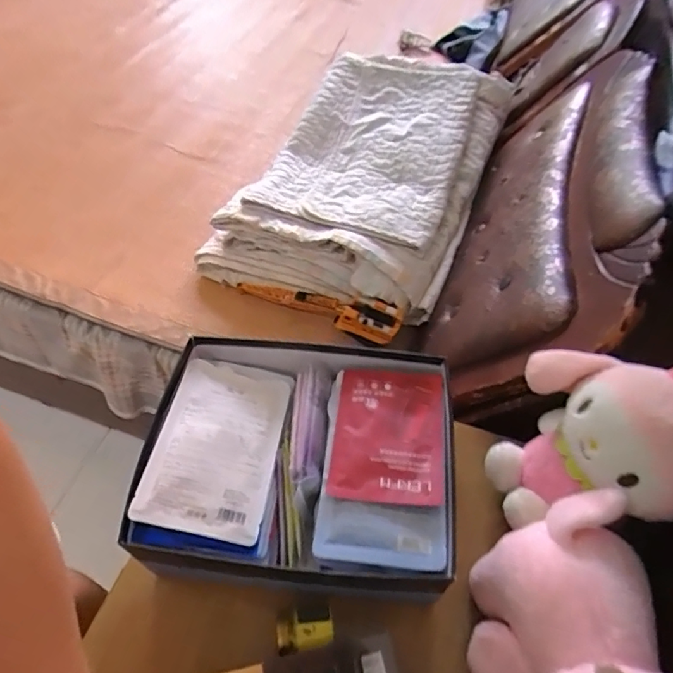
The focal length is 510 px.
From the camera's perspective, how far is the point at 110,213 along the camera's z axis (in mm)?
1064

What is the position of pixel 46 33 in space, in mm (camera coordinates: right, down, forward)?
(-942, -983, 1648)

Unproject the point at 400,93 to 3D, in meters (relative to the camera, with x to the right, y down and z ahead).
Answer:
(0.128, -0.489, 1.021)

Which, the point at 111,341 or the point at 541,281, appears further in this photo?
the point at 111,341

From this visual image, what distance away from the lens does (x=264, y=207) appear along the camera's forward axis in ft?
2.902

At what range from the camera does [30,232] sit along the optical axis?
3.331 ft

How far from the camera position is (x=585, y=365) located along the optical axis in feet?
1.627

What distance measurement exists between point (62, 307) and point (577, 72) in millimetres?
1069

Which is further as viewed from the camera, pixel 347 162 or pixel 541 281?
pixel 347 162

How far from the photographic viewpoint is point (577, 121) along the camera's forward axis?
0.833m

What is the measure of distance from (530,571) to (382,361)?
247 mm

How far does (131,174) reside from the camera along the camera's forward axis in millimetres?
1150

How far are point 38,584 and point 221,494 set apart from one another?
193 millimetres

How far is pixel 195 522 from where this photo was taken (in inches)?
17.97

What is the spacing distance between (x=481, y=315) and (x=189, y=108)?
3.454 feet

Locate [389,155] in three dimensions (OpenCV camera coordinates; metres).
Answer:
(0.099, -0.334, 0.937)

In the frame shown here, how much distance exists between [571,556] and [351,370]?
0.273 m

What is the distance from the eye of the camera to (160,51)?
58.62 inches

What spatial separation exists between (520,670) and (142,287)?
0.799 meters

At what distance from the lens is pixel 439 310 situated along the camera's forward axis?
0.786 metres

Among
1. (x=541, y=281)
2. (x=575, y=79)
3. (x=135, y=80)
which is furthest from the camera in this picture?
(x=135, y=80)

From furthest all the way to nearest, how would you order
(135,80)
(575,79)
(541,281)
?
(135,80) → (575,79) → (541,281)

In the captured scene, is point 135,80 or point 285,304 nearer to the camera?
point 285,304
